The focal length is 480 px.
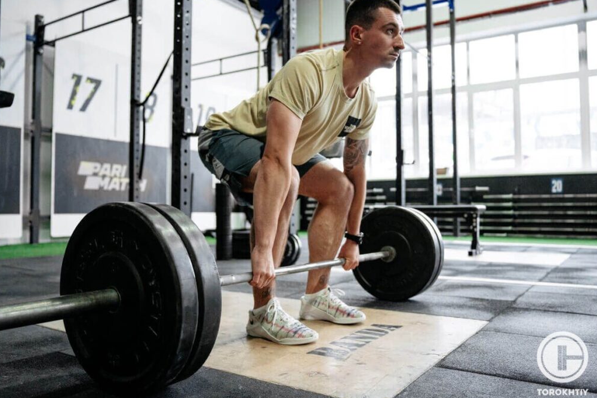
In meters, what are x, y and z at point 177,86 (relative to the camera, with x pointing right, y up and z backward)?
(-0.56, 0.53, -2.23)

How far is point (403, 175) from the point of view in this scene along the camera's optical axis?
13.6 feet

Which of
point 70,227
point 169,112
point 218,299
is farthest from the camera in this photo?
point 169,112

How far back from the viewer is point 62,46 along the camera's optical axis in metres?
5.48

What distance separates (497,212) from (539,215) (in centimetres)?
56

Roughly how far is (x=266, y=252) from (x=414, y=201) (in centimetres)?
664

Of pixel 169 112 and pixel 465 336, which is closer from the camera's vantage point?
pixel 465 336

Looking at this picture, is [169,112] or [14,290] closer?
[14,290]

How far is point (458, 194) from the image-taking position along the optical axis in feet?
17.9

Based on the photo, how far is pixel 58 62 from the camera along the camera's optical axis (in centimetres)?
544

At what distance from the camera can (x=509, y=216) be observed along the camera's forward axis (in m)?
6.94

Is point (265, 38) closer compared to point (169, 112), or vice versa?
point (265, 38)

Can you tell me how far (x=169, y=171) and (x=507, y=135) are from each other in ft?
17.1

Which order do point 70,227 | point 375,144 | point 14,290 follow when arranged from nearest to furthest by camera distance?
point 14,290
point 70,227
point 375,144

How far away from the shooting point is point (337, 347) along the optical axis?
1.44 metres

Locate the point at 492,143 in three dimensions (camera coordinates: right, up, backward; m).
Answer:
(3.11, 0.89, -7.65)

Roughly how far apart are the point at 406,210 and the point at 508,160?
6126 mm

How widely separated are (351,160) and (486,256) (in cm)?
299

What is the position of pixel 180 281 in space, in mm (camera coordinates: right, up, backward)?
(-234, -164, -950)

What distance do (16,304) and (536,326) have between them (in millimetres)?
1604

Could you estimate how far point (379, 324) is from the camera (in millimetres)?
1723

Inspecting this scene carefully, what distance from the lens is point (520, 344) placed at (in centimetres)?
145

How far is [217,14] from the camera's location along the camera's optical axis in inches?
298
